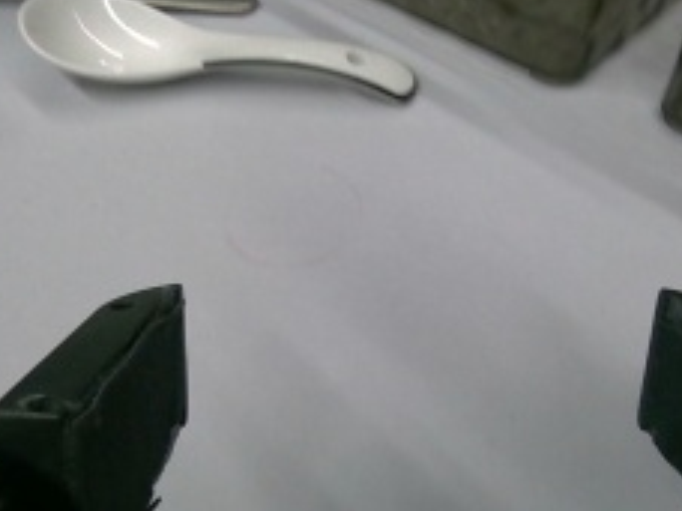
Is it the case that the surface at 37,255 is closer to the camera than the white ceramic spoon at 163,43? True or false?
true
